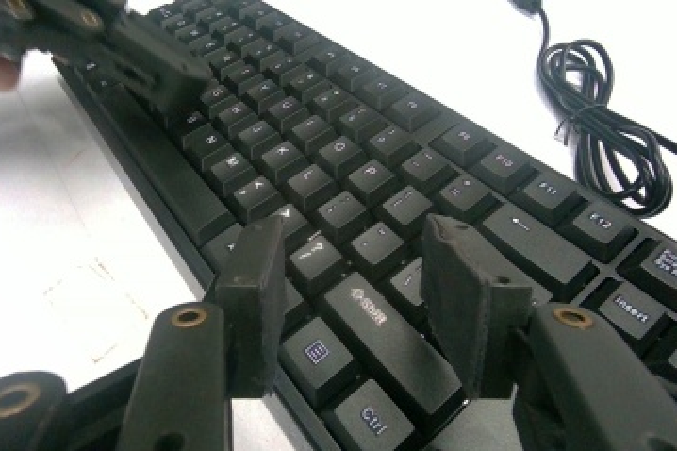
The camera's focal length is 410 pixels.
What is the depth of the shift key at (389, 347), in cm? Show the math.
Actual span ≈ 4.7 cm
Endpoints: (335, 288), (449, 413)
Span in the image = sqrt((449 - 335)^2 + (413 - 288)^2) = 169 px
Depth = focal length * actual span / span in the image = 410 * 4.7 / 169 = 11.4 cm
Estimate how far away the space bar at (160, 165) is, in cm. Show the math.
Actual span ≈ 1.6 cm
Endpoints: (147, 175), (178, 152)
Span in the image = sqrt((178 - 147)^2 + (175 - 152)^2) = 39 px
Depth = focal length * actual span / span in the image = 410 * 1.6 / 39 = 16.8 cm
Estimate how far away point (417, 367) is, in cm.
11.3
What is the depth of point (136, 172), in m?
0.180
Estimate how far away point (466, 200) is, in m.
0.143
